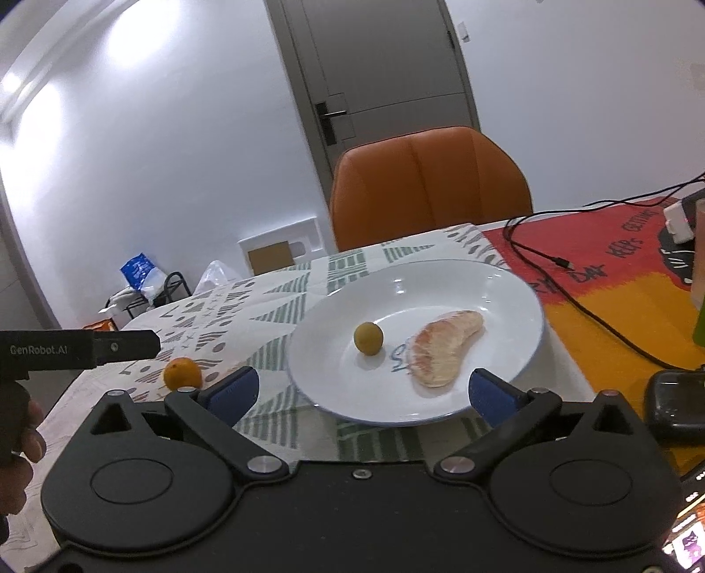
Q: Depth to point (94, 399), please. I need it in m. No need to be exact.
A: roughly 0.32 m
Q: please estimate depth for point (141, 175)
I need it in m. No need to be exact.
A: roughly 1.53 m
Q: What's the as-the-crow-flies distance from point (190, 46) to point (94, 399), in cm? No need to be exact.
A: roughly 182 cm
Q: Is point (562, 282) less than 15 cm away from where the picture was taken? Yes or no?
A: no
